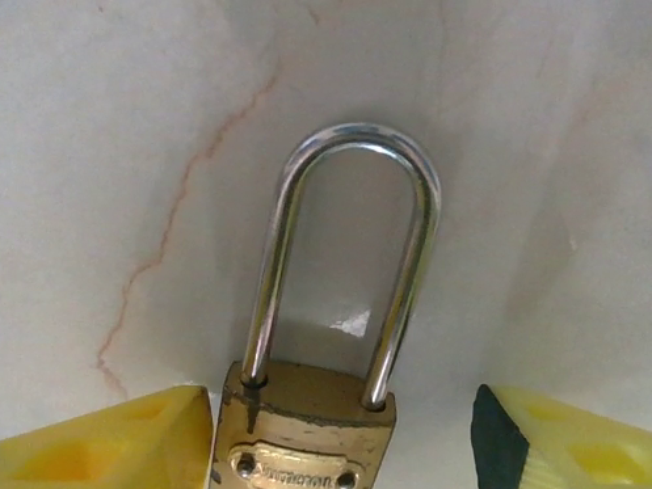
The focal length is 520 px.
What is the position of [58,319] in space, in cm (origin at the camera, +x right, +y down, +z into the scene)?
(-4.7, 1.3, 9.2)

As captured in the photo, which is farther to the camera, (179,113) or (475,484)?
(475,484)

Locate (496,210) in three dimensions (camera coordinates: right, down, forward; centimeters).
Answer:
(2.6, -0.5, 7.9)

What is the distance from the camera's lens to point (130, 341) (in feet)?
0.306

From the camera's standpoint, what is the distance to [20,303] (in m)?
0.091

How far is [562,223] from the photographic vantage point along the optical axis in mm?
79

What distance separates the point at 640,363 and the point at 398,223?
0.053 meters

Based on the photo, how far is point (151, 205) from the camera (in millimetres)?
81

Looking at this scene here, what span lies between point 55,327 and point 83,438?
0.089 ft

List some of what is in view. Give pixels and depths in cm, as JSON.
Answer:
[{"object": "brass padlock", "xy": [303, 455], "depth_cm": 8.5}]

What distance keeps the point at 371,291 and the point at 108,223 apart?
44 millimetres

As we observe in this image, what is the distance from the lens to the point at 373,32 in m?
0.068

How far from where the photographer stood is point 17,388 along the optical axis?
0.100 m

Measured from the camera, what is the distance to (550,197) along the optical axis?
0.077 m

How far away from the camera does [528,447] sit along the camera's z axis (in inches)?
2.74

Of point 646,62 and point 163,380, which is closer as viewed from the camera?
point 646,62
